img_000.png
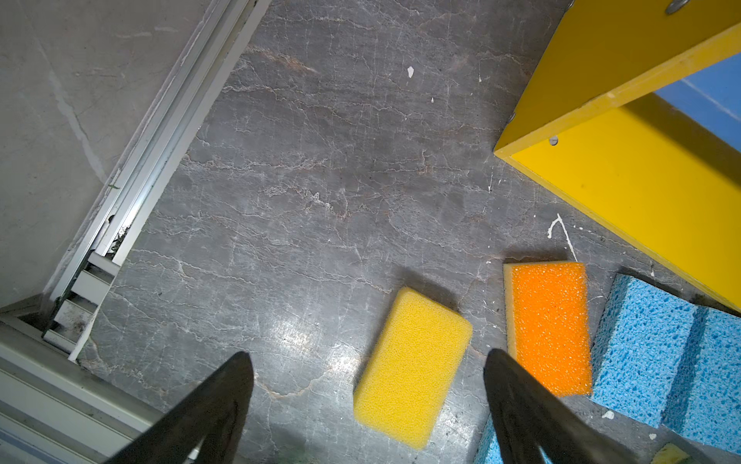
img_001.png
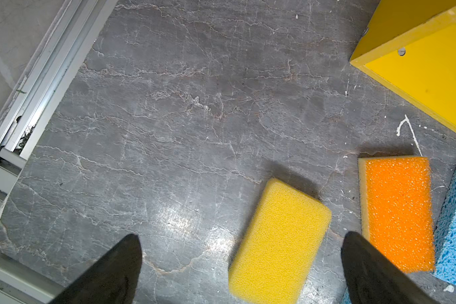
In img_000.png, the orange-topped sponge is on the right.
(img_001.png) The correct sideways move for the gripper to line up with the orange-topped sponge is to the right.
